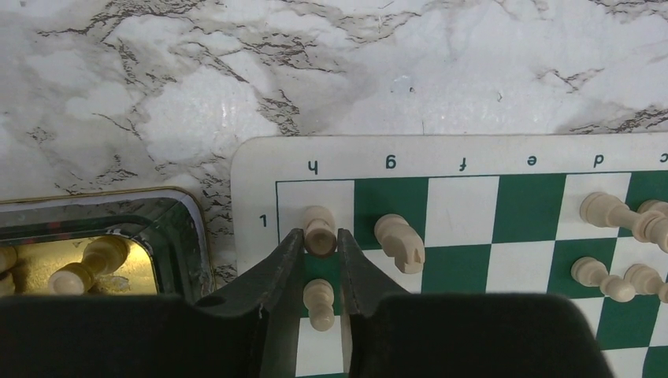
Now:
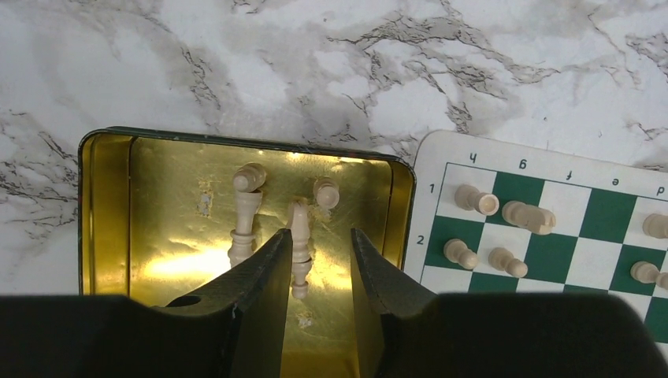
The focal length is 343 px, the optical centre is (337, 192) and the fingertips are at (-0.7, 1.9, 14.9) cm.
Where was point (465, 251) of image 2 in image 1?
[322, 302]
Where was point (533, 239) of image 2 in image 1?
[430, 257]
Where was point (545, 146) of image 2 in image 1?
[420, 129]
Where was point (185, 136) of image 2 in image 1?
out of view
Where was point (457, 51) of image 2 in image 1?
[250, 13]
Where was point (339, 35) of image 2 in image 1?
[56, 25]
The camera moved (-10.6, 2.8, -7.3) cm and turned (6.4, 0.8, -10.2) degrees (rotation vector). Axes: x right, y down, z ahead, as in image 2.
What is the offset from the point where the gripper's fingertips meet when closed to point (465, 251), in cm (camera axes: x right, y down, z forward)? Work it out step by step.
In image 1: (322, 302)
Lens distortion: small
With the camera's turn undone = (322, 302) rotated by (-6.4, -0.8, 10.2) degrees = (293, 341)
Shift in x = 293 − 465 = -172 px
Pixels from centre = 293 − 337 = -44 px
Depth = (focal length × move right − pixels from centre × move ahead) / shift = (343 × (-10.6) − (-44) × (-7.3)) / (-172) = (-3635.8 − 321.2) / (-172) = -3957 / (-172) = 23.0 cm
Right of the camera = (x − centre x) × depth / focal length = (465 − 337) × 23.0 / 343 = 8.6 cm
Down from the camera = (y − centre y) × depth / focal length = (251 − 192) × 23.0 / 343 = 4.0 cm
Offset = (right, down, depth) − fingertips = (8.6, 4.0, 23.0) − (-0.7, 1.9, 14.9) = (9.3, 2.1, 8.1) cm
Would closing now pinch that exact spot? no
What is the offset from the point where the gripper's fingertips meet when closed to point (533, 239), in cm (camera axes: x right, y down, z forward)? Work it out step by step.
In image 1: (430, 257)
Lens distortion: small
With the camera's turn undone = (430, 257) rotated by (-6.4, -0.8, 10.2) degrees = (411, 313)
Shift in x = 411 − 533 = -122 px
Pixels from centre = 411 − 337 = 74 px
Depth = (focal length × move right − pixels from centre × move ahead) / shift = (343 × (-10.6) − 74 × (-7.3)) / (-122) = (-3635.8 − (-540.2)) / (-122) = -3095.6 / (-122) = 25.4 cm
Right of the camera ≈ 14.7 cm
Down from the camera ≈ 3.5 cm
Offset = (right, down, depth) − fingertips = (14.7, 3.5, 25.4) − (-0.7, 1.9, 14.9) = (15.4, 1.6, 10.5) cm
Would closing now pinch that exact spot? no
